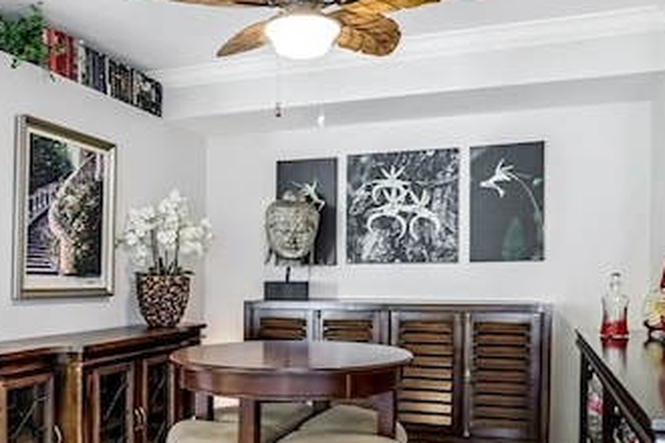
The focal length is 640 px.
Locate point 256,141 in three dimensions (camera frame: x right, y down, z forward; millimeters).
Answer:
(-580, -589, 4859)

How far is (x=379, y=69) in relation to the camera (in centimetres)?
391

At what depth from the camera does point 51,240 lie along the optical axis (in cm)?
336

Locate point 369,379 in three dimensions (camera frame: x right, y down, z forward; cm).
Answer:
(12, 54, 213)

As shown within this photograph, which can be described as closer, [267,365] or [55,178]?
[267,365]

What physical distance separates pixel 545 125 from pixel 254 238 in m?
2.18

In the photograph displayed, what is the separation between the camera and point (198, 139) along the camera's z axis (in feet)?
15.9

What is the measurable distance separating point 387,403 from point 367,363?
0.25 m

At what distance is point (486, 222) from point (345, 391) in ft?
7.99

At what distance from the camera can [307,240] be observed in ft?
14.0

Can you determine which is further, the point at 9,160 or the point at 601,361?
the point at 9,160

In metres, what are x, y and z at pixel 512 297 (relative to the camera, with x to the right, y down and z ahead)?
(1.17, 0.50, 4.16)

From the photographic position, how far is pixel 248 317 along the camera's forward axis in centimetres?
417

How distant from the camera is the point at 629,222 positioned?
4015 mm

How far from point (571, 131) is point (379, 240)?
4.61 ft

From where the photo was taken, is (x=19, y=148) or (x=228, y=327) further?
(x=228, y=327)

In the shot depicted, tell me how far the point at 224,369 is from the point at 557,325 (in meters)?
2.71

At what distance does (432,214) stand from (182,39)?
76.5 inches

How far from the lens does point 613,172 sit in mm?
4063

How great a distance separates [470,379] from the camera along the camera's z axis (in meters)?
3.72

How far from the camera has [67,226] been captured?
3468mm

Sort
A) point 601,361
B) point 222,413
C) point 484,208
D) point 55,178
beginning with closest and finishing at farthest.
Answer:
point 601,361 < point 222,413 < point 55,178 < point 484,208

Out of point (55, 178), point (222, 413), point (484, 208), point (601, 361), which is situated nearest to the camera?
point (601, 361)
